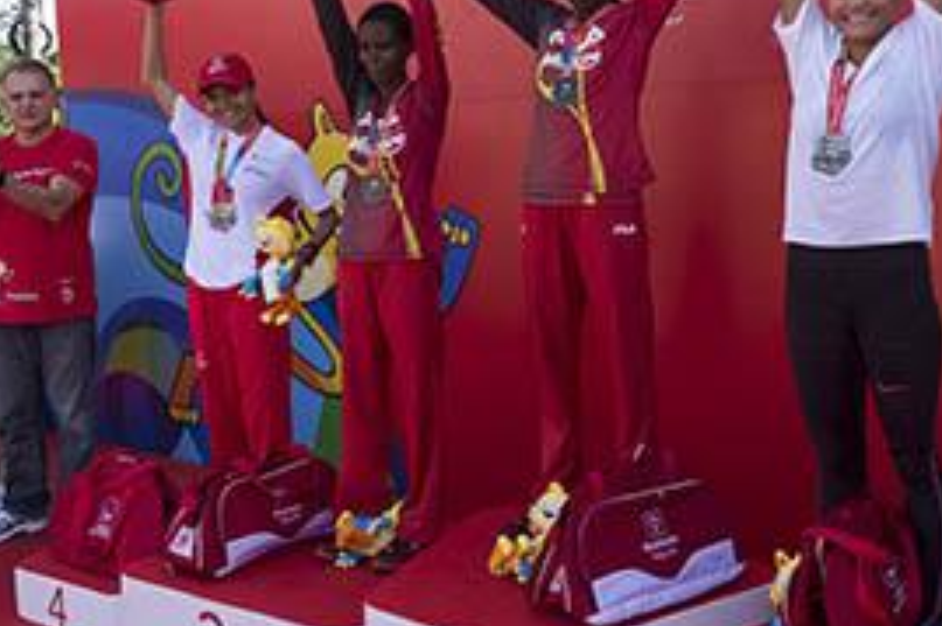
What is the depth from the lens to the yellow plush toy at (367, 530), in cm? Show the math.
Opposite edges: (333, 534), (398, 534)
Real size across the view ≈ 16.7 cm
Size in the image = 398 - 333 = 65 px
Focal length ≈ 1330 px
Distance = focal length × real size / size in the image = 1330 × 16.7 / 65 = 341.7 cm
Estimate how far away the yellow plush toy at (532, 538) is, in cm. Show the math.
Opposite edges: (553, 481), (507, 579)
Real size across the view ≈ 24.3 cm
Size in the image = √((553 - 507)² + (579 - 481)²) = 108 px
Distance = focal length × real size / size in the image = 1330 × 24.3 / 108 = 299.2 cm
